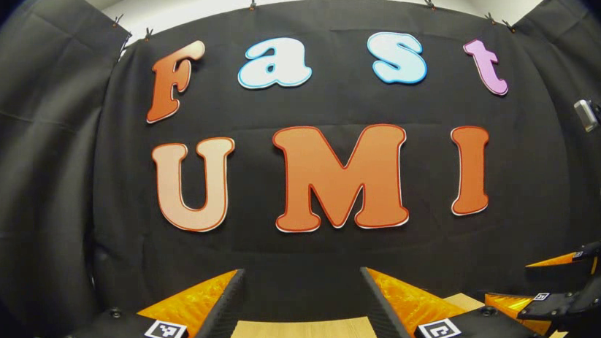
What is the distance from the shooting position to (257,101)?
2.274ft

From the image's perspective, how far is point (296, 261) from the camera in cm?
63.7

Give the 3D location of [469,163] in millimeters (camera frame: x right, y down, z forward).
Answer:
(540, -20, 603)

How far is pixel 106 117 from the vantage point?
669 millimetres

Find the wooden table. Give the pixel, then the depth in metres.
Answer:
(279, 335), 0.550 metres

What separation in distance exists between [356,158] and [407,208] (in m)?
0.224

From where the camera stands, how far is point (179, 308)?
88 mm

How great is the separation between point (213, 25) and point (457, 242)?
1.313 m

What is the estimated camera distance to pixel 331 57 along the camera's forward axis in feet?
2.268

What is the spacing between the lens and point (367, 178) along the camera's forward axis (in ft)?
2.061

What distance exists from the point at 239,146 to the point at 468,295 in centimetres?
103.0

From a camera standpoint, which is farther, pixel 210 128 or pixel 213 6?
pixel 213 6

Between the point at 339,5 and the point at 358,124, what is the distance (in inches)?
23.97

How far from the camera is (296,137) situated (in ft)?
2.153

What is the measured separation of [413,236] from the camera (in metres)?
0.612

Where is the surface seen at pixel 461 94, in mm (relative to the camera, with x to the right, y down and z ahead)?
(552, -293, 627)

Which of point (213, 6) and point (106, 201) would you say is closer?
point (106, 201)

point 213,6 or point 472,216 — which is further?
point 213,6
